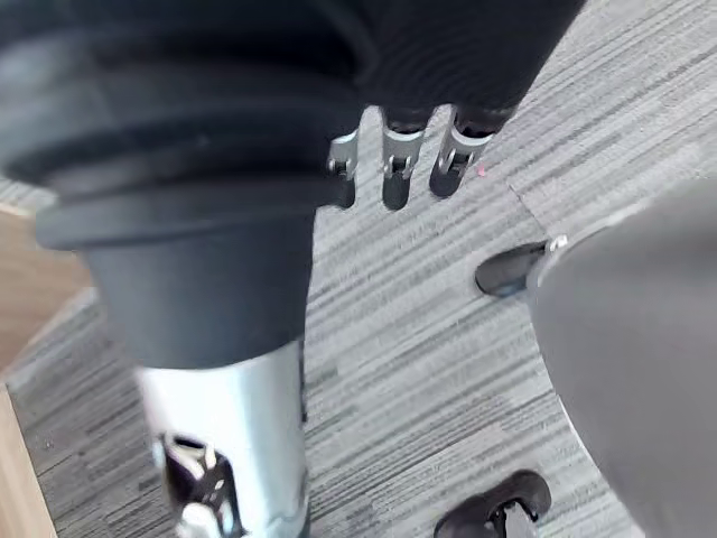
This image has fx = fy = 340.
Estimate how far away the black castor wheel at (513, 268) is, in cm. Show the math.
Real span ≈ 6.6 cm
Endpoints: (507, 251), (521, 290)
Span in pixels = √((521 - 507)² + (290 - 251)²) = 41 px
Distance = focal length · real span / span in pixels = 340 · 6.6 / 41 = 54.7 cm
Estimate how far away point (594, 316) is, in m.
0.176
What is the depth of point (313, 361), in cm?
60.6
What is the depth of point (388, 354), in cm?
57.8
